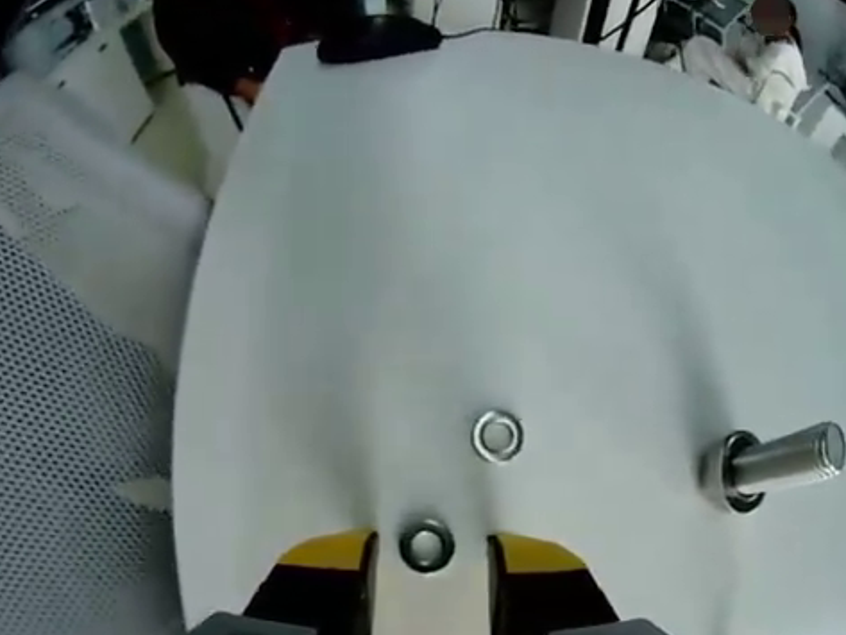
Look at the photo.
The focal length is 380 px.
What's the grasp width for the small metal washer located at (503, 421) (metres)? The small metal washer located at (503, 421): about 0.018 m.
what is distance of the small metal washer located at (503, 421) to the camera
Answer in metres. 0.134 m from the camera.
